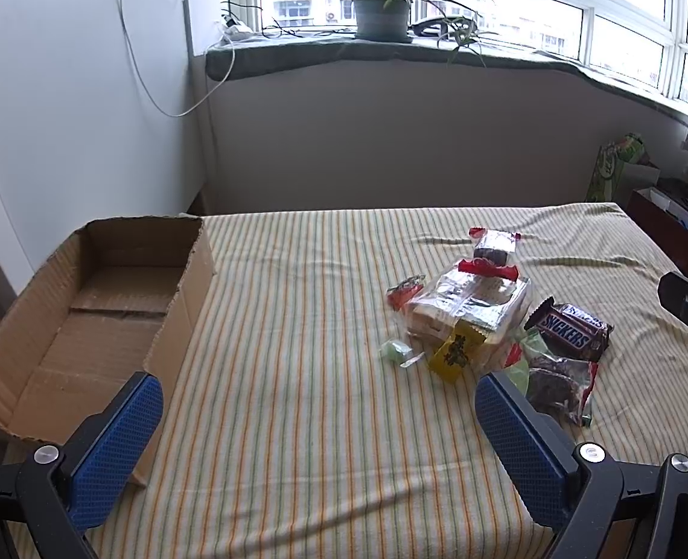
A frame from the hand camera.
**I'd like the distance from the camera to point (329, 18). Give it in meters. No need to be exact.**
about 1.26 metres

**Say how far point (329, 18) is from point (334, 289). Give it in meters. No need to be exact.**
about 1.40 metres

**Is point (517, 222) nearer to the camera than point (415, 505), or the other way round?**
point (415, 505)

